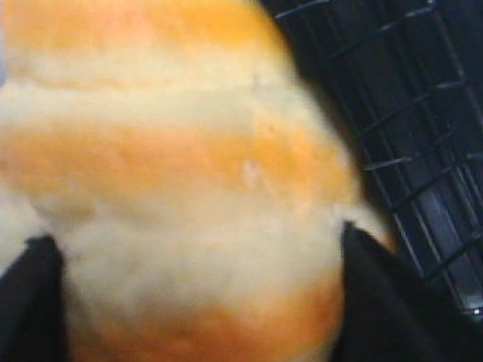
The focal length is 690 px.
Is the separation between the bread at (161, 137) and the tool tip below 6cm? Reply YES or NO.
YES
